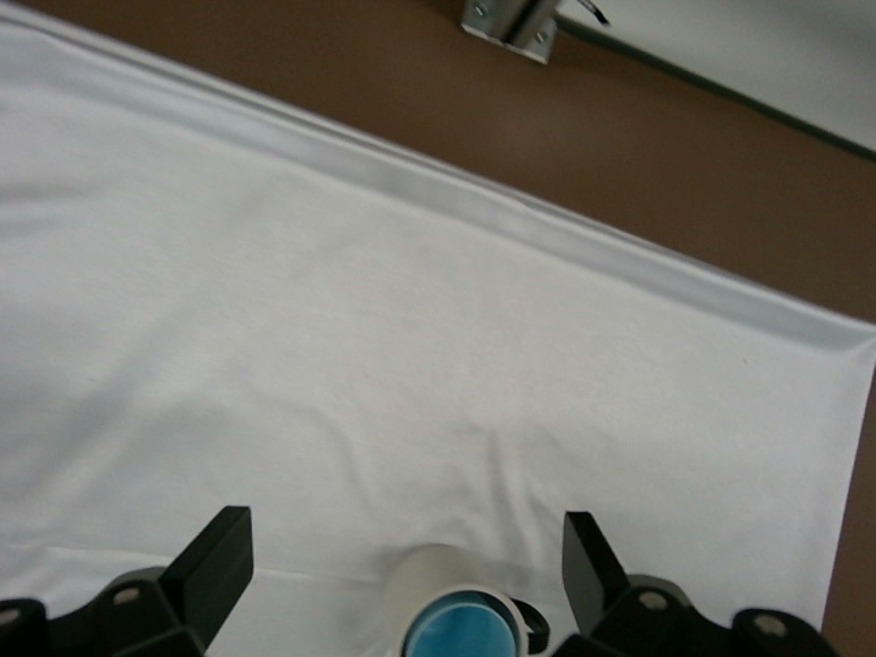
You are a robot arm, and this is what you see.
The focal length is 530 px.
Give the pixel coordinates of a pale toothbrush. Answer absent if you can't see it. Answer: absent
